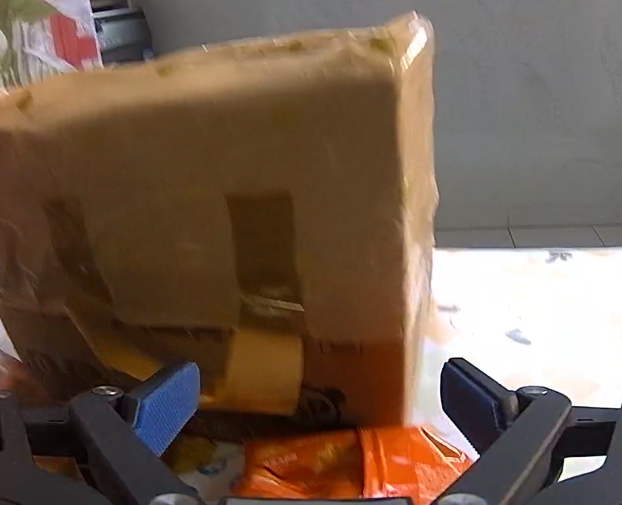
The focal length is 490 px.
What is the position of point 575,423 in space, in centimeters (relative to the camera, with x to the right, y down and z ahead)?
(5.0, 3.3, 8.1)

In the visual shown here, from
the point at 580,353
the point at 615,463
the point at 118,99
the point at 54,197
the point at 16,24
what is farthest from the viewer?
the point at 16,24

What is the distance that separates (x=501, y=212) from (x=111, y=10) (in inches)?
52.88

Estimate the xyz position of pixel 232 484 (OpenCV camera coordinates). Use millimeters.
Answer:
(-40, 118, 230)

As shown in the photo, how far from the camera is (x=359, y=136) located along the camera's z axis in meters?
0.18

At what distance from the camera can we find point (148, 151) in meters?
0.20

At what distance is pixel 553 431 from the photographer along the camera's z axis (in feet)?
0.24

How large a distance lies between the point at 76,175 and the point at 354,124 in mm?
135

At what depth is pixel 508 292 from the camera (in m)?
0.40

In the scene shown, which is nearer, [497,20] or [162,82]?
[162,82]

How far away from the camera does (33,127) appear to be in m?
0.21

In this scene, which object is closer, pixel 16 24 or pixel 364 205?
pixel 364 205

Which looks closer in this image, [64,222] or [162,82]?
[162,82]

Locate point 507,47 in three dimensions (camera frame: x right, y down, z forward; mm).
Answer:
(558, -586, 1244)

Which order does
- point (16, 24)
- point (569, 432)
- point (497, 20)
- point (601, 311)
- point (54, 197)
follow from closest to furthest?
point (569, 432) → point (54, 197) → point (601, 311) → point (16, 24) → point (497, 20)

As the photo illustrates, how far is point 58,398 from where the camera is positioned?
335mm

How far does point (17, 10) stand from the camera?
0.61 meters

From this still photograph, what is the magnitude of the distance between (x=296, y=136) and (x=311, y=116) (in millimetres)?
10

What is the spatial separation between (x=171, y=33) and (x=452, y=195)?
3.371ft

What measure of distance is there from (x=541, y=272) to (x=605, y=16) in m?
1.18

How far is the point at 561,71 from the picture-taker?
123.9cm

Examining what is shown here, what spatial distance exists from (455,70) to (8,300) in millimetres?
1318

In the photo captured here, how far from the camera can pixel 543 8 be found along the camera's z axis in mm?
1164
